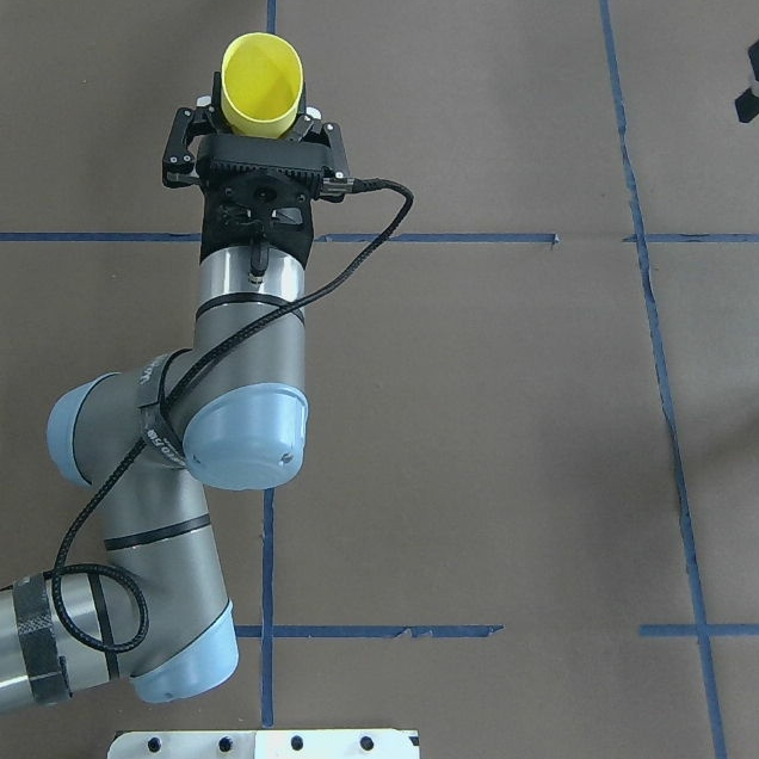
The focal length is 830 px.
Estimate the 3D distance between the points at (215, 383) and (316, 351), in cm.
34.8
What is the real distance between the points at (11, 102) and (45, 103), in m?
0.040
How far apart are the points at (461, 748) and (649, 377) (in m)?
0.402
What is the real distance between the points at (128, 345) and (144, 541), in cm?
33.4
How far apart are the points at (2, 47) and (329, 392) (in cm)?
56.5
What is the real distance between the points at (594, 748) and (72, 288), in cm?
65.8
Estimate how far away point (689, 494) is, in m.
0.801
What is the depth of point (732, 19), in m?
1.007
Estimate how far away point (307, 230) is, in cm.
56.4
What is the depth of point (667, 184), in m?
0.926
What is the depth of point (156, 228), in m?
0.899
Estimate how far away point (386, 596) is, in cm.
76.6
